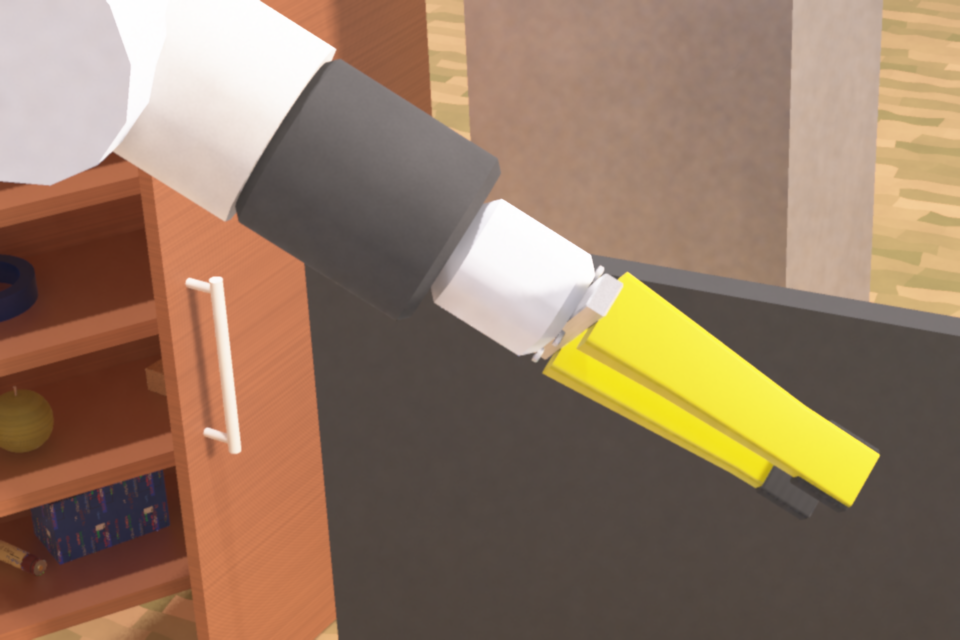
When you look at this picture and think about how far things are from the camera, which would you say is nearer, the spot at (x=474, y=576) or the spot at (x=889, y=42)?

The spot at (x=474, y=576).

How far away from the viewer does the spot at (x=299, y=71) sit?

0.61 meters.

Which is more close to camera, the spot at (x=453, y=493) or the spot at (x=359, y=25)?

The spot at (x=453, y=493).

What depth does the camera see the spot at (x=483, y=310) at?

0.62 meters.

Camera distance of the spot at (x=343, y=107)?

0.61 meters.

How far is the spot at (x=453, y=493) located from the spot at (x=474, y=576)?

0.06 meters.

